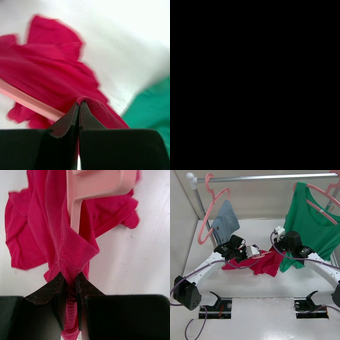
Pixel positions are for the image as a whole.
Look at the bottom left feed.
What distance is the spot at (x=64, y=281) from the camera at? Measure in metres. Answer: It's roughly 0.112 metres from the lens.
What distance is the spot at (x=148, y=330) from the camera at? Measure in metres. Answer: It's roughly 0.029 metres from the lens.
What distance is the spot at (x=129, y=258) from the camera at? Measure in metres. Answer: It's roughly 0.273 metres from the lens.
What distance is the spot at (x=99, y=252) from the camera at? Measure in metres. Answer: It's roughly 0.279 metres from the lens.
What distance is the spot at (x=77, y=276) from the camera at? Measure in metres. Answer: It's roughly 0.117 metres from the lens.
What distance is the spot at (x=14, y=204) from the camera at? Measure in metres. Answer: It's roughly 0.257 metres from the lens.
